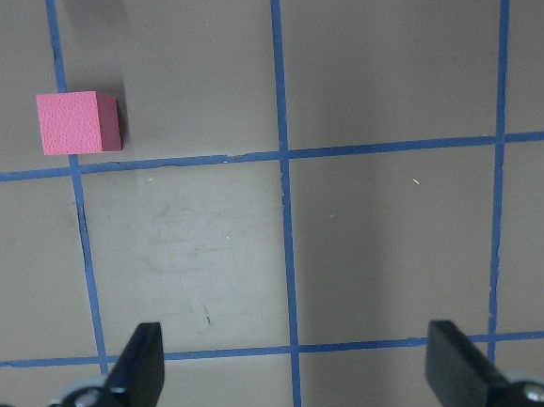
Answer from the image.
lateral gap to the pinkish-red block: left 7.9 in
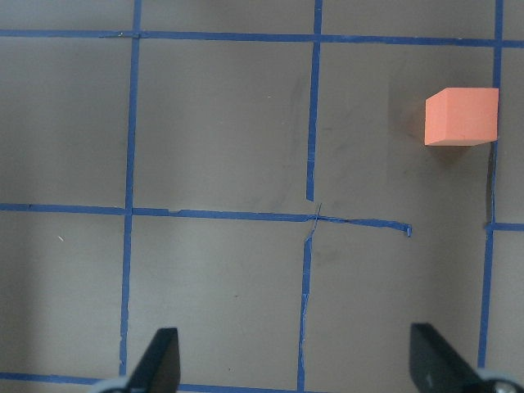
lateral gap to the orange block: right 8.5 in
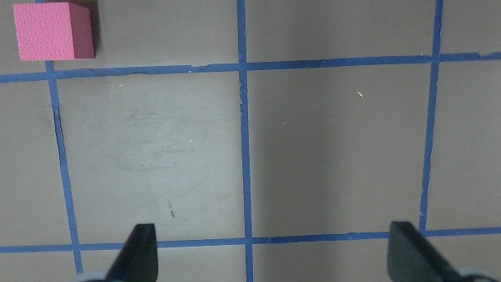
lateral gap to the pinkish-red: left 8.8 in
